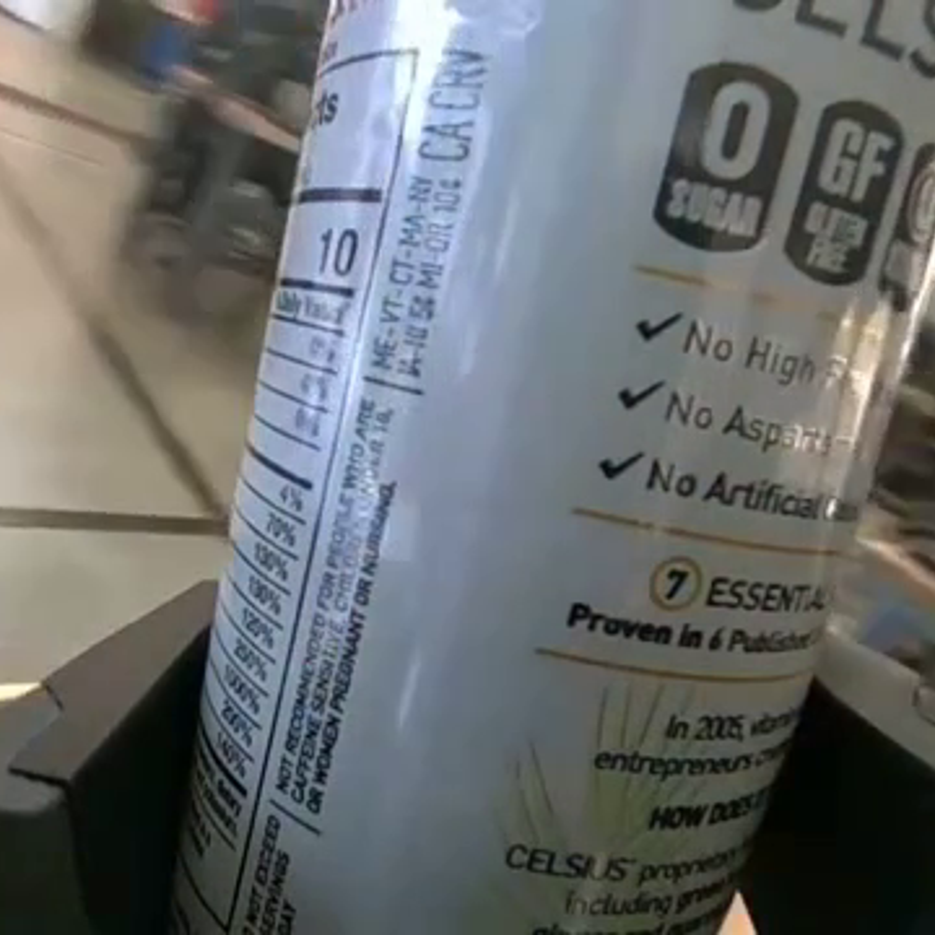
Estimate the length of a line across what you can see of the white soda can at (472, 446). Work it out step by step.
Actual size ≈ 5.1 cm
Edges: (256, 407), (856, 516)
Apparent size = √((856 − 256)² + (516 − 407)²) = 610 px
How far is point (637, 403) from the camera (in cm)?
5.9
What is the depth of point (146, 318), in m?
3.143
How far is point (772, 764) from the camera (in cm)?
7.1
